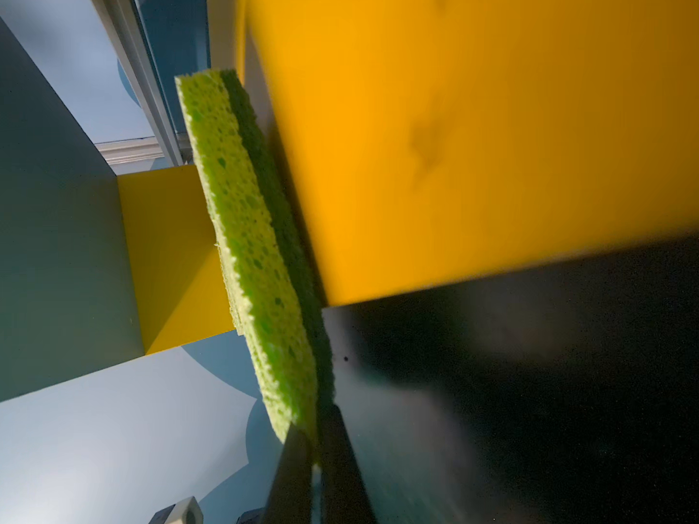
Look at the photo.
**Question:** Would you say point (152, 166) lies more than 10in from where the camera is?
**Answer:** yes

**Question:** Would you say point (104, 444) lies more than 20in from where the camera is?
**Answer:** yes

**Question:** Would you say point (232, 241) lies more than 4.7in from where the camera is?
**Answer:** no

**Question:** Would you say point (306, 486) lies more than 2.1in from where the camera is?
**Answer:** yes

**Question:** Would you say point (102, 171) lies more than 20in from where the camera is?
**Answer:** no

